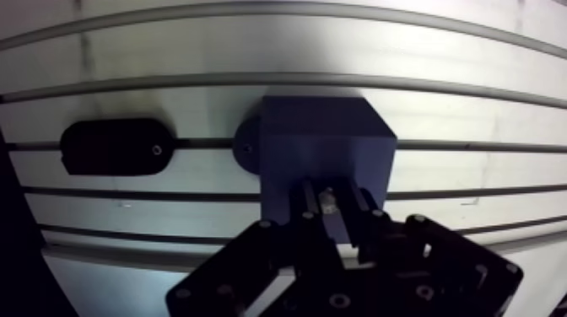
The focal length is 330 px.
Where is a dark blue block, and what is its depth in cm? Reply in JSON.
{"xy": [327, 139], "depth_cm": 16.7}
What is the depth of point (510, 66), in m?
0.208
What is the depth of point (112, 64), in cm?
21.2
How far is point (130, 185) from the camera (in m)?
0.263
